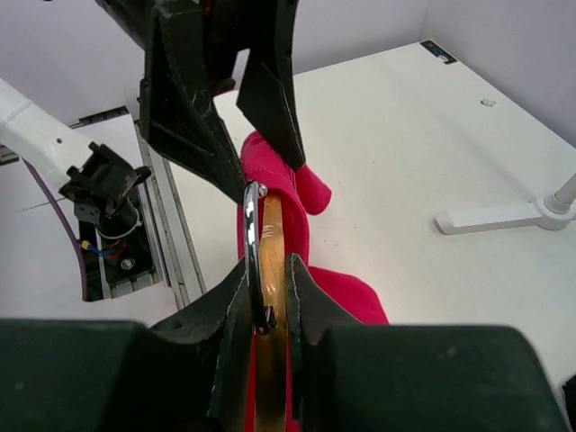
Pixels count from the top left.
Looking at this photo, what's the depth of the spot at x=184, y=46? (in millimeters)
Roughly 178 millimeters
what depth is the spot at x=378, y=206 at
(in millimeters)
Roughly 580 millimeters
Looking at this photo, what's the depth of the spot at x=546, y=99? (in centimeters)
Roughly 67.4 centimeters
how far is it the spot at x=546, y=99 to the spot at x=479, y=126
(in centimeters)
Roughly 13.6 centimeters
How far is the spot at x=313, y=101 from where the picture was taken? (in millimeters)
Roughly 752 millimeters
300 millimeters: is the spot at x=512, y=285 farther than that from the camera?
Yes
